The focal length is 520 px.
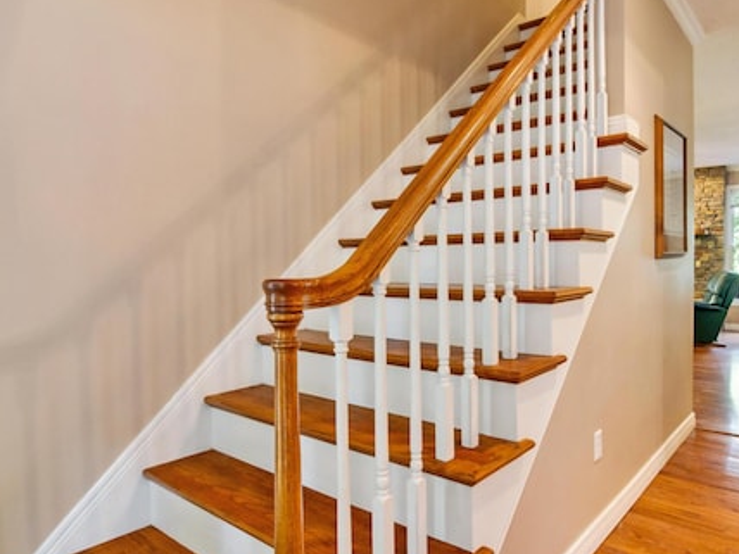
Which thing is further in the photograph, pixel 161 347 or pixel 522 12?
pixel 522 12

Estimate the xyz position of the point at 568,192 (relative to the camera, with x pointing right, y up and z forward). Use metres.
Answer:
(0.75, 0.32, 1.84)

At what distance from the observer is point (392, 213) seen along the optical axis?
3.84 ft

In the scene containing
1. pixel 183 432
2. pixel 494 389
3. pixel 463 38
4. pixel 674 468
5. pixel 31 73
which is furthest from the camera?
pixel 463 38

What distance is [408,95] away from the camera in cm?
281

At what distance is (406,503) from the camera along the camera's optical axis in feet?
4.56

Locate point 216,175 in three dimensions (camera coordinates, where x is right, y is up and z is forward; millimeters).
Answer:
(-574, 395, 2111)

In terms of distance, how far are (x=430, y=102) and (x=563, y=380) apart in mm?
1896

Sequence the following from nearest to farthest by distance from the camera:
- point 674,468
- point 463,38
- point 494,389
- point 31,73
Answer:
point 494,389, point 31,73, point 674,468, point 463,38

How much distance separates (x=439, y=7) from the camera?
9.70 ft

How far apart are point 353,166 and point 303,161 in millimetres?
294

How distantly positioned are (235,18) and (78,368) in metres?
1.42

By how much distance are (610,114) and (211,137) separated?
5.30ft

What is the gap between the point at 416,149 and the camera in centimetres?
285

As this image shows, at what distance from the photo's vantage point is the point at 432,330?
6.43 feet

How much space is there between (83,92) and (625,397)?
2.32 metres

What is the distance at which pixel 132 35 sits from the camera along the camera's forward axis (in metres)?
1.90

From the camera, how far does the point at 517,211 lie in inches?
79.9

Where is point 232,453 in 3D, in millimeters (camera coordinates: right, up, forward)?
(-495, -655, 2026)

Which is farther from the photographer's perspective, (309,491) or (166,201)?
(166,201)

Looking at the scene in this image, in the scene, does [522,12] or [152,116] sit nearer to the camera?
[152,116]

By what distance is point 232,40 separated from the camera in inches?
84.4

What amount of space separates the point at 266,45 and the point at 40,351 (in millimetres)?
1414
